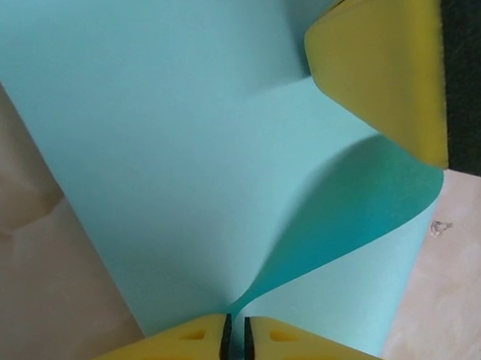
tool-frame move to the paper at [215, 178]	left 6 millimeters, up 34 millimeters, forward 15 millimeters
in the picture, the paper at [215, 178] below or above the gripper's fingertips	above
